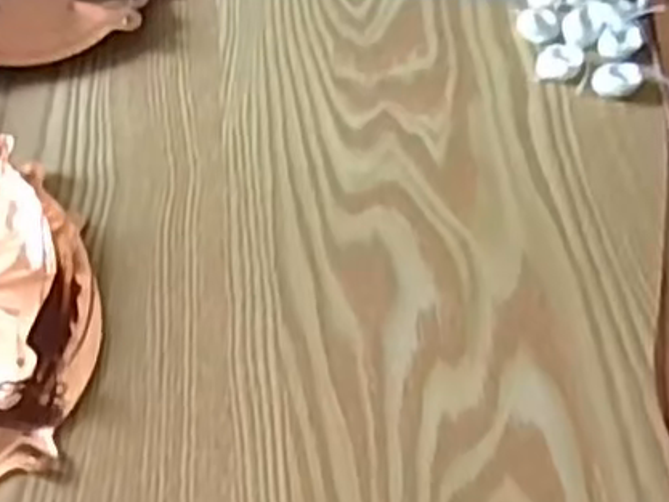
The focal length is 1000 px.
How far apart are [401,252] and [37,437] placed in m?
0.178

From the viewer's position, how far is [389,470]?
395 millimetres

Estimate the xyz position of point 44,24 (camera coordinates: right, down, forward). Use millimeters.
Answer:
(-153, -119, 506)

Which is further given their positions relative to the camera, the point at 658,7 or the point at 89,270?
the point at 658,7

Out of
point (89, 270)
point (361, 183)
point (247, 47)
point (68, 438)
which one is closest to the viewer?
point (68, 438)

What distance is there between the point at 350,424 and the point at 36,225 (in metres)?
0.156

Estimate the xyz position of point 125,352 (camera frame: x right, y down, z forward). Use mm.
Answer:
(-86, 42, 410)

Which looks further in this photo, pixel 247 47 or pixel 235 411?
pixel 247 47

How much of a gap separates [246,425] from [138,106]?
18.3 cm

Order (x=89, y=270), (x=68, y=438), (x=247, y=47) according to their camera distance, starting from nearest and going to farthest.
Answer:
(x=68, y=438) → (x=89, y=270) → (x=247, y=47)

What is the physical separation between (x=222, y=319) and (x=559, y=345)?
0.455 feet

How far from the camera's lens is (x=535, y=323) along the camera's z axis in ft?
1.454

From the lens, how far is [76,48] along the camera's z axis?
504mm

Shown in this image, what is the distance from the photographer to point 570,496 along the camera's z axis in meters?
0.399

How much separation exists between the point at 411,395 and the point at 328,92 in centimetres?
17.1

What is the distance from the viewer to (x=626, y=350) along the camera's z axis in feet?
1.444

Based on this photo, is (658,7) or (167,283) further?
(658,7)

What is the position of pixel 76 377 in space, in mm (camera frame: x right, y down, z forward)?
(-104, 51, 398)

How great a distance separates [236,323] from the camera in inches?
16.77

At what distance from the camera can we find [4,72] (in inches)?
19.30

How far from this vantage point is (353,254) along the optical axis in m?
0.455

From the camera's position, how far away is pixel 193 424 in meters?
0.395
